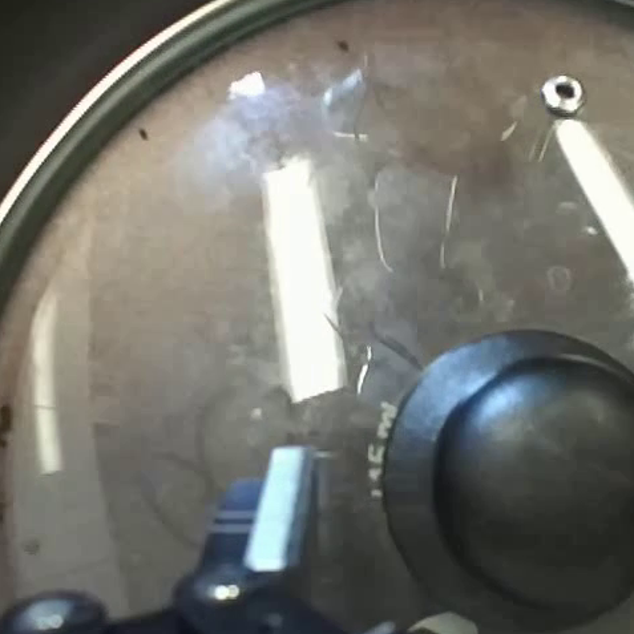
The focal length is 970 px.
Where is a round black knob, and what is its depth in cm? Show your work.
Pixel: (529, 456)
Edges: (532, 331), (532, 629)
Apparent size = 629 - 331 = 298 px
Physical size ~ 6.0 cm
Depth = focal length * physical size / apparent size = 970 * 6.0 / 298 = 19.5 cm
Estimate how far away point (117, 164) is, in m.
0.225
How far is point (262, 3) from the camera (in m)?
0.229
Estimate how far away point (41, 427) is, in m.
0.220
